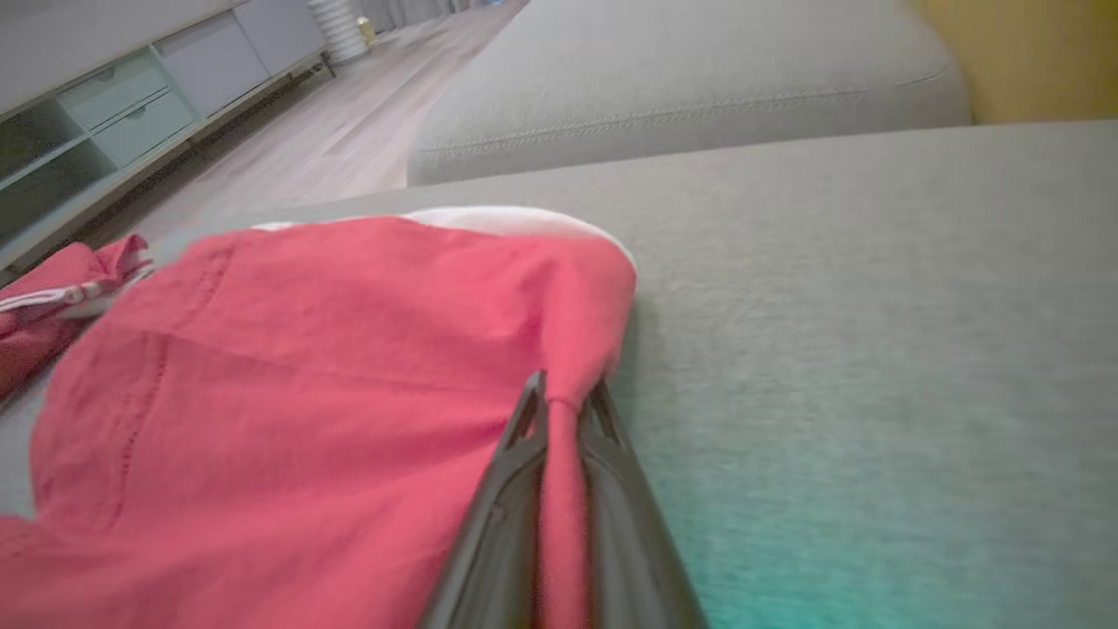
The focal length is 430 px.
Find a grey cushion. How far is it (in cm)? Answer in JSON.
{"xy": [618, 79], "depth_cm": 40.1}
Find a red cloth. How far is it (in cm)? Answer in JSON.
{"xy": [281, 404], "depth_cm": 10.9}
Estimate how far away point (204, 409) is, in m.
0.109
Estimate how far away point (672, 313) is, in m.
0.147
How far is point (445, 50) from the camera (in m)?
2.315
